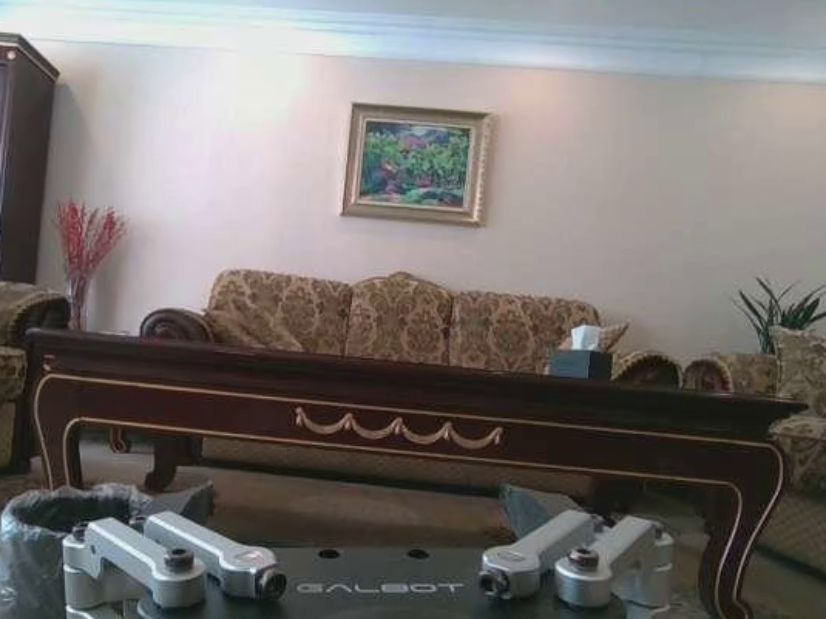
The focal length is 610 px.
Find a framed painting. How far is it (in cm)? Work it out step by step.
Pixel: (417, 161)
Endpoints: (348, 158), (483, 169)
Span in the image = √((483 - 348)² + (169 - 158)²) = 135 px
Real span ≈ 76.3 cm
Distance from the camera = focal length · real span / span in the image = 610 · 76.3 / 135 = 344.8 cm
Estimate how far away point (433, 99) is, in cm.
341.2
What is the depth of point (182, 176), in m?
3.497
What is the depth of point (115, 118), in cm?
353.0
